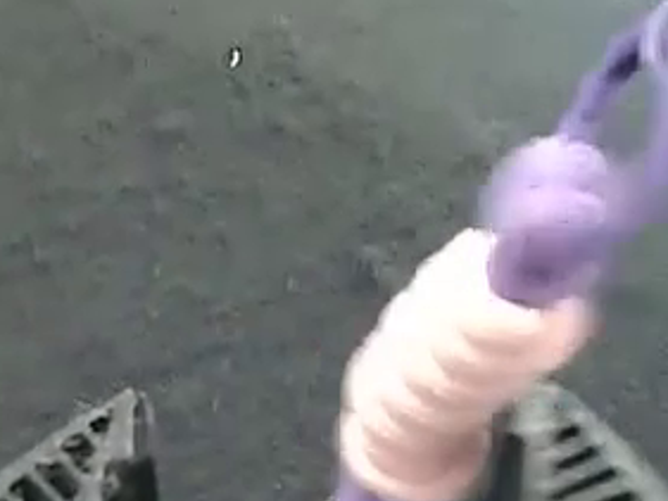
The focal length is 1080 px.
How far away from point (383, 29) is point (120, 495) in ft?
1.143

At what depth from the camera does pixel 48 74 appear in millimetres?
378

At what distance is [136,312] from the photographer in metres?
0.306

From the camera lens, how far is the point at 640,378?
1.082 feet

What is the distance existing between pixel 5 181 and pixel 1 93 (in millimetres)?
46

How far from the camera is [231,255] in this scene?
13.05 inches

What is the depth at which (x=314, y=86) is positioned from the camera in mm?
405

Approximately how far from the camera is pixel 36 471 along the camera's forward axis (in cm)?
11.8

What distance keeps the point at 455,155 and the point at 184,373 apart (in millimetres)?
146

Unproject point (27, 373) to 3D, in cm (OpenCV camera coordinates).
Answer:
(-8.2, 3.3, 28.3)

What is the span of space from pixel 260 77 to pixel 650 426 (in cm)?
18.6

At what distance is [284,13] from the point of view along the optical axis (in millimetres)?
438

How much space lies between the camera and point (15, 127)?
354 millimetres

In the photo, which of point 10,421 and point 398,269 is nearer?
point 10,421

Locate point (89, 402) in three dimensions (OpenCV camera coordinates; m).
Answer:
(-0.065, 0.040, 0.280)
